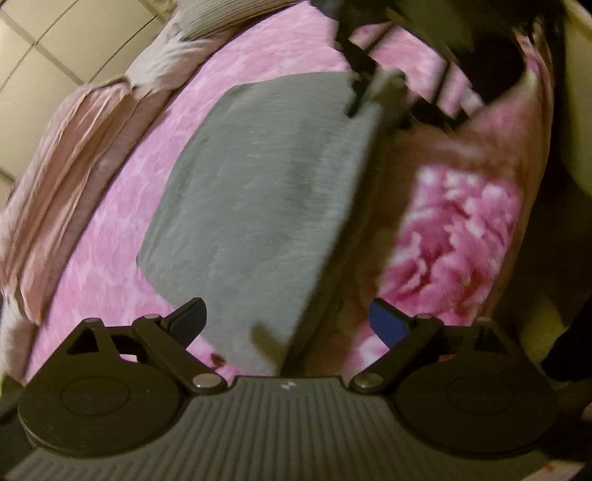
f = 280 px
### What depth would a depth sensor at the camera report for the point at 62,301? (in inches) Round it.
22 inches

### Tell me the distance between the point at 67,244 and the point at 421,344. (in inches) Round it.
32 inches

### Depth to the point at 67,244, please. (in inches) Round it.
22 inches

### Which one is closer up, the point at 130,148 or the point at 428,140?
the point at 428,140

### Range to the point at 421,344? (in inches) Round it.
3 inches

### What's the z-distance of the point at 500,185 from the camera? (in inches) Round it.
7 inches

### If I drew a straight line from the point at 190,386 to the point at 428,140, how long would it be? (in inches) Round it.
11 inches

